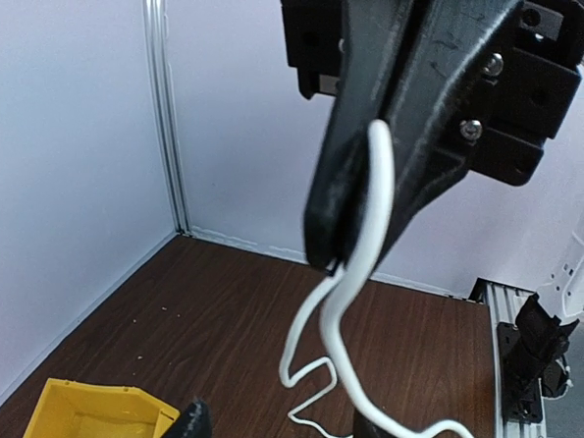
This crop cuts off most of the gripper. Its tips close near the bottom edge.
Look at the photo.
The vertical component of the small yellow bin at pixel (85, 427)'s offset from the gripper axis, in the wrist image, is 29.5 cm down.
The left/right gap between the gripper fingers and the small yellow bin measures 27.2 cm left.
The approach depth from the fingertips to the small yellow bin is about 15.9 cm.
